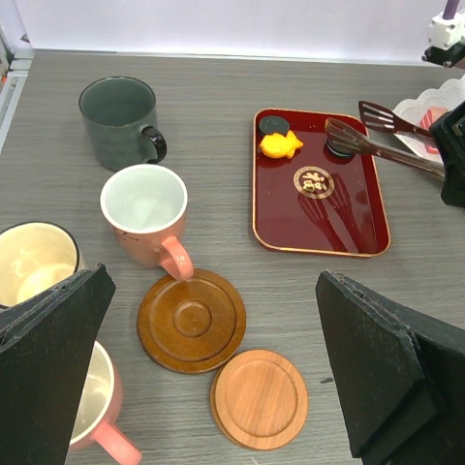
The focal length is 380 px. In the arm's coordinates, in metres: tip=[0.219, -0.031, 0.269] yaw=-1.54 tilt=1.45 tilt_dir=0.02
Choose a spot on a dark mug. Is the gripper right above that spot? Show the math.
Dark mug: at (117, 106)
Spot straight below the gripper: (199, 397)
Gap right in the picture ≈ -0.115 m
Gap up in the picture ≈ 0.340 m
Picture right, in the arm's axes = (cos(yaw), sin(yaw)) = (cos(-1.54), sin(-1.54)) = (0.031, -1.000)
Picture up, in the arm's axes = (-sin(yaw), cos(yaw)) = (1.000, 0.031)
Move = gap right × picture right + gap up × picture up = -0.115 × (0.031, -1.000) + 0.340 × (1.000, 0.031) = (0.336, 0.126) m
Target = tip + move = (0.219, -0.031) + (0.336, 0.126) = (0.555, 0.095) m
Length of the move = √(0.336² + 0.126²) = 0.359 m
Lined up (within 0.02 m)? 0.359 ≥ 0.02, so no
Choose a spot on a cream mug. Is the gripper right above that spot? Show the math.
Cream mug: at (31, 256)
Spot straight below the gripper: (199, 397)
Gap right in the picture ≈ -0.169 m
Gap up in the picture ≈ 0.119 m
Picture right, in the arm's axes = (cos(yaw), sin(yaw)) = (cos(-1.54), sin(-1.54)) = (0.031, -1.000)
Picture up, in the arm's axes = (-sin(yaw), cos(yaw)) = (1.000, 0.031)
Move = gap right × picture right + gap up × picture up = -0.169 × (0.031, -1.000) + 0.119 × (1.000, 0.031) = (0.114, 0.173) m
Target = tip + move = (0.219, -0.031) + (0.114, 0.173) = (0.333, 0.142) m
Length of the move = √(0.114² + 0.173²) = 0.207 m
Lined up (within 0.02 m)? 0.207 ≥ 0.02, so no
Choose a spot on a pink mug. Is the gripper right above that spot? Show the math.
Pink mug: at (143, 201)
Spot straight below the gripper: (199, 397)
Gap right in the picture ≈ -0.065 m
Gap up in the picture ≈ 0.186 m
Picture right, in the arm's axes = (cos(yaw), sin(yaw)) = (cos(-1.54), sin(-1.54)) = (0.031, -1.000)
Picture up, in the arm's axes = (-sin(yaw), cos(yaw)) = (1.000, 0.031)
Move = gap right × picture right + gap up × picture up = -0.065 × (0.031, -1.000) + 0.186 × (1.000, 0.031) = (0.184, 0.071) m
Target = tip + move = (0.219, -0.031) + (0.184, 0.071) = (0.403, 0.040) m
Length of the move = √(0.184² + 0.071²) = 0.197 m
Lined up (within 0.02 m)? 0.197 ≥ 0.02, so no
